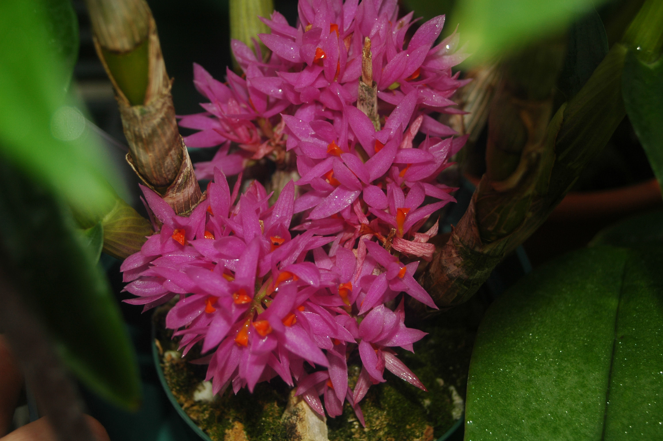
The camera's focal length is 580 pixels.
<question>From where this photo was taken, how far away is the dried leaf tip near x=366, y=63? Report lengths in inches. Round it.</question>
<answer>roughly 7 in</answer>
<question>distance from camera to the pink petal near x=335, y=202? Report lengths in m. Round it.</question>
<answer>roughly 0.17 m</answer>
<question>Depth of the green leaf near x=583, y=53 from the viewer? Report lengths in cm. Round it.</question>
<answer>roughly 19 cm</answer>
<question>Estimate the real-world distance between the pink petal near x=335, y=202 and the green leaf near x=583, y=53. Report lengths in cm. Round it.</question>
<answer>roughly 10 cm</answer>
